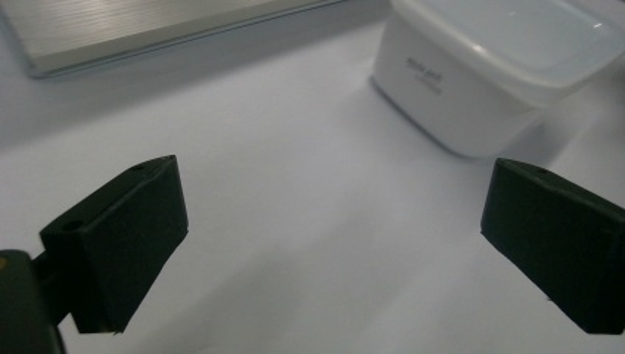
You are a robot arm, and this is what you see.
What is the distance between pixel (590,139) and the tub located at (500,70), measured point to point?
0.147 m
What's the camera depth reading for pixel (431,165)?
0.194 m
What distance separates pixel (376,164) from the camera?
0.188 m
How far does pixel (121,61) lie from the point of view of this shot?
0.204 m
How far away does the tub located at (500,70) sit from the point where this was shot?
0.154 m
